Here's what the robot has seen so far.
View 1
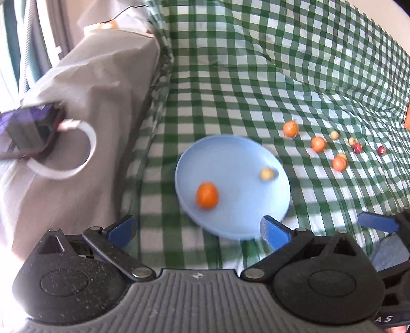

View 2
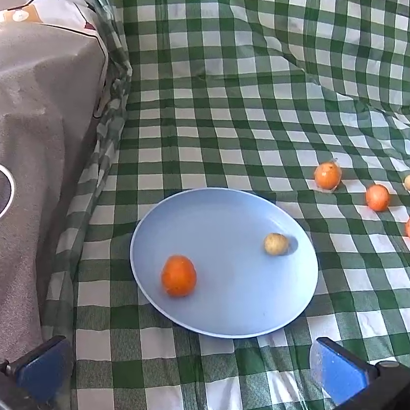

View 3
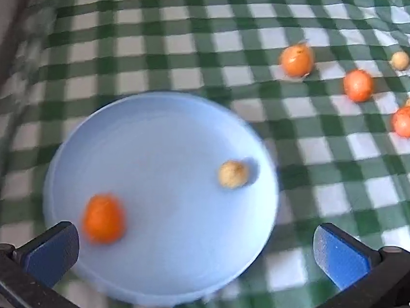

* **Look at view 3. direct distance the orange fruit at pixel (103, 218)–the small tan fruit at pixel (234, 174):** 4.5 inches
